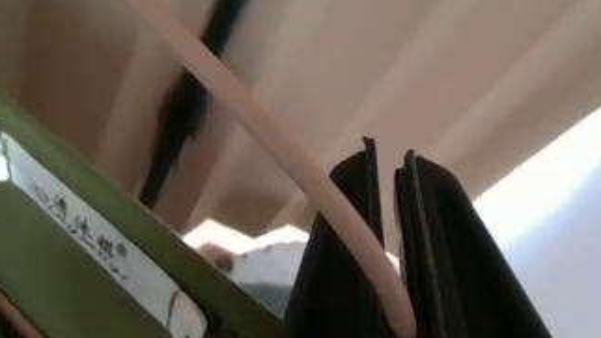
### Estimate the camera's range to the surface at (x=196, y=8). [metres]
I'd estimate 0.716 m.

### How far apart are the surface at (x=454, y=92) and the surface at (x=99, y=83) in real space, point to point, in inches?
roughly 19.9 in

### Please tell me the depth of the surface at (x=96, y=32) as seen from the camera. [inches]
Close to 28.3 in.

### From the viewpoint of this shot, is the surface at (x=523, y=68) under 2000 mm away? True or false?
True.

